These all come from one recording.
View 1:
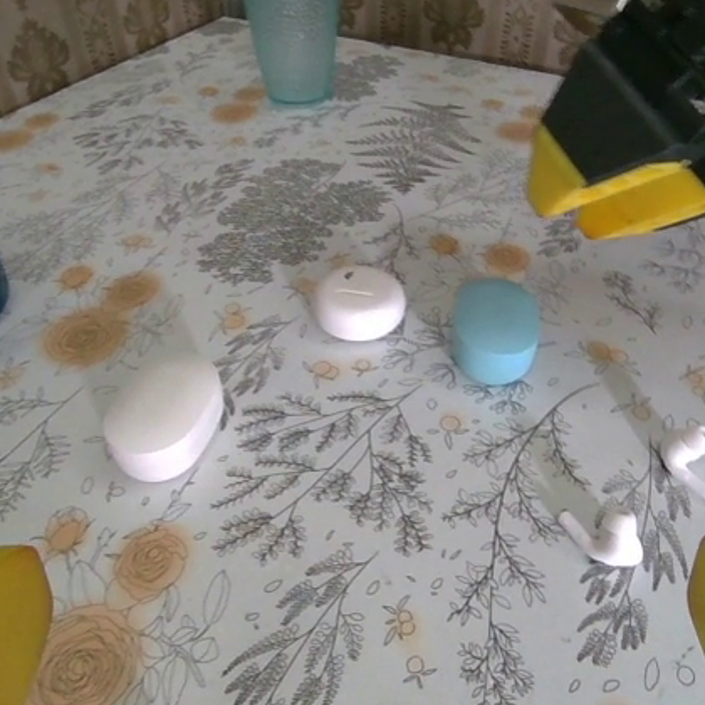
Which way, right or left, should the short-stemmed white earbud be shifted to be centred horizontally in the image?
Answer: left
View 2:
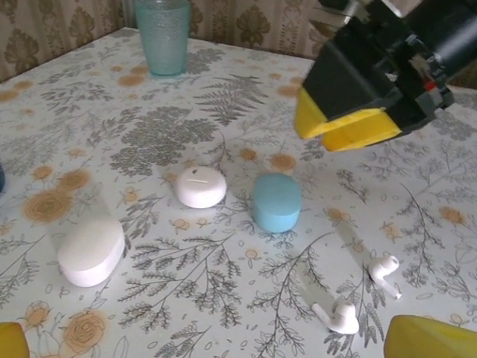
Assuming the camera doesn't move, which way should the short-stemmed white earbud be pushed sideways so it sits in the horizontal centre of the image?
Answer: left
